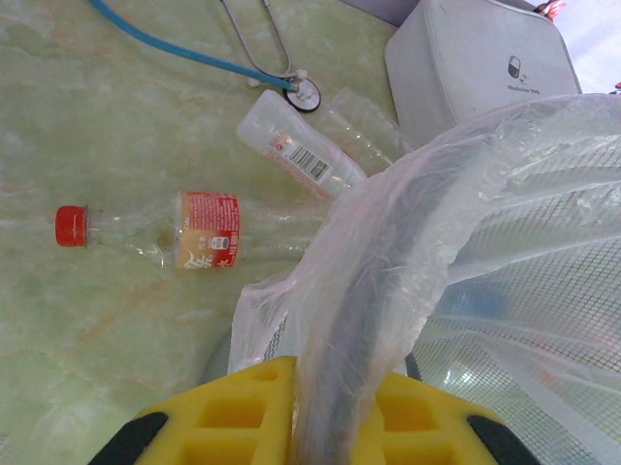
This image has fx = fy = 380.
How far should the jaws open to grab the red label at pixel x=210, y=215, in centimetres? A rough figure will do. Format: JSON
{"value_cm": 4}
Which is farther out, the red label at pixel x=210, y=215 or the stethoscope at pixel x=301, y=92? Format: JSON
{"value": "stethoscope"}
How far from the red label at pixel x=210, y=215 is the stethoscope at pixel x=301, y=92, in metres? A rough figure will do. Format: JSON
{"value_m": 0.21}
